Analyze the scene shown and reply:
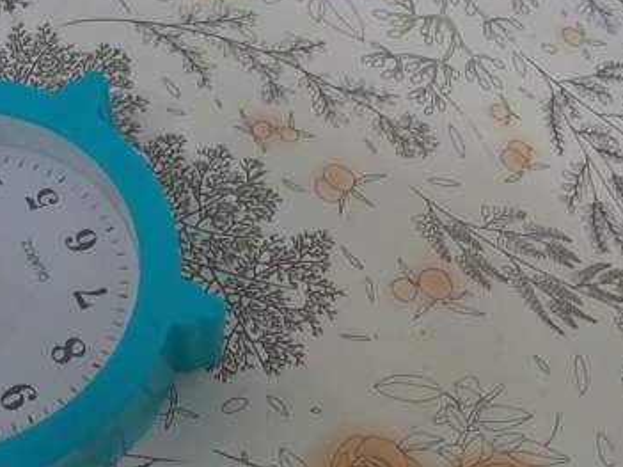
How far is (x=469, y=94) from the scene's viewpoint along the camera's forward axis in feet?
0.864

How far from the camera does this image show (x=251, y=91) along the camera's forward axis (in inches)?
9.70

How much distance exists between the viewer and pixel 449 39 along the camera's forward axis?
27.3 cm

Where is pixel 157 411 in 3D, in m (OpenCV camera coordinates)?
(-0.043, 0.049, 0.192)

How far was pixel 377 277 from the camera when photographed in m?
0.224

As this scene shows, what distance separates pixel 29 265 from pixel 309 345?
0.267 ft

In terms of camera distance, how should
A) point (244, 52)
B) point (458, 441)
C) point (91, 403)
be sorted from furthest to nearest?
1. point (244, 52)
2. point (458, 441)
3. point (91, 403)

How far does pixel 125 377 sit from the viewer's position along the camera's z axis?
157 mm

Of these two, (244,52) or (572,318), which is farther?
(244,52)

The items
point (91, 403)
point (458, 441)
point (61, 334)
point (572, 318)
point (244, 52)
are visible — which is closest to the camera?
point (91, 403)

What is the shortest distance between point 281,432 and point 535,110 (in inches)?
6.11

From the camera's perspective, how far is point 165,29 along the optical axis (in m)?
0.251

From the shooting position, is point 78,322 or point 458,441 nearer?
point 78,322

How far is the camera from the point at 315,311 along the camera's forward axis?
21.5cm

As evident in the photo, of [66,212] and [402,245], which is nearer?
[66,212]

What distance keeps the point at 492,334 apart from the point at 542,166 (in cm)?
7.1

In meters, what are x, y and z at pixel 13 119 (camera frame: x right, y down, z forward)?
(-0.076, -0.028, 0.184)

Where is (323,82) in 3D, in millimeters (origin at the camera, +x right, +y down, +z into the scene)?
(5, -53, 254)

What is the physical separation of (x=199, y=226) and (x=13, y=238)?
0.057 meters

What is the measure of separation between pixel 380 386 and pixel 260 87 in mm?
111

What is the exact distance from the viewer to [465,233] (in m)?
0.237

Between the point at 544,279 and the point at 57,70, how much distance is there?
0.576ft

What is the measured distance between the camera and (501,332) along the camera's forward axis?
223 millimetres
